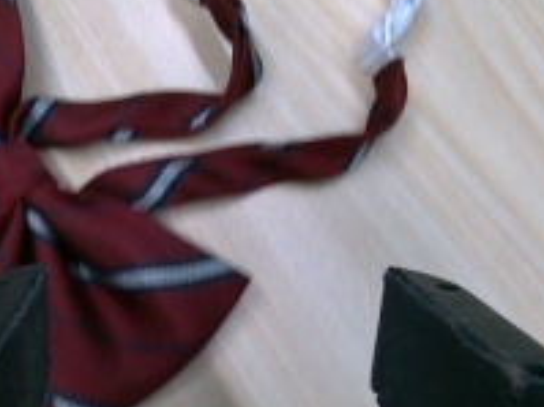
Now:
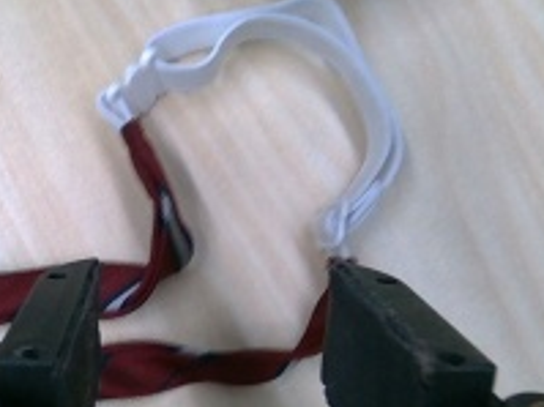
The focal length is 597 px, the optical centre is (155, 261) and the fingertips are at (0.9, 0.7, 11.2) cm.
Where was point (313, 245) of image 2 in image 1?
[357, 69]
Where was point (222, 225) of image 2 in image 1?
[279, 59]
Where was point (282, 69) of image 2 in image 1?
out of view
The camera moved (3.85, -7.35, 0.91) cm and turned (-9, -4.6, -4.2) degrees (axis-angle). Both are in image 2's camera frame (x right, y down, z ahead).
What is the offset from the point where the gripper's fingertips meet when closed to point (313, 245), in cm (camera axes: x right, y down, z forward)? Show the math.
Same point in image 1: (357, 69)
Lens distortion: small
Without the rotation = (357, 69) rotated by (9, 4.6, 4.2) degrees = (446, -30)
Shift in y = -30 - 245 = -275 px
Pixels from centre = -30 - 261 = -291 px
Depth = (focal length * move down - pixels from centre * move ahead) / shift = (597 * (-7.35) - (-291) * 0.91) / (-275) = (-4387.95 - (-264.81)) / (-275) = -4123.14 / (-275) = 15.0 cm
Right of the camera = (x - centre x) * depth / focal length = (313 - 155) * 15.0 / 597 = 4.0 cm
Down from the camera = (y - centre y) * depth / focal length = (245 - 261) * 15.0 / 597 = -0.4 cm
Offset = (right, down, depth) - fingertips = (4.0, -0.4, 15.0) - (0.9, 0.7, 11.2) = (3.1, -1.1, 3.8) cm
If I closed now, would that point be between the fingertips? no
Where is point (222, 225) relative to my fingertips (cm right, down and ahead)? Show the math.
Same point in image 1: (279, 59)
Lens distortion: small
Without the rotation = (279, 59) rotated by (9, 4.6, 4.2) degrees = (360, -46)
Shift in y = -46 - 225 = -271 px
Pixels from centre = -46 - 261 = -307 px
Depth = (focal length * move down - pixels from centre * move ahead) / shift = (597 * (-7.35) - (-307) * 0.91) / (-271) = (-4387.95 - (-279.37)) / (-271) = -4108.58 / (-271) = 15.2 cm
Right of the camera = (x - centre x) * depth / focal length = (222 - 155) * 15.2 / 597 = 1.7 cm
Down from the camera = (y - centre y) * depth / focal length = (225 - 261) * 15.2 / 597 = -0.9 cm
Offset = (right, down, depth) - fingertips = (1.7, -0.9, 15.2) - (0.9, 0.7, 11.2) = (0.8, -1.6, 4.0) cm
If I closed now, would that point be between the fingertips? no
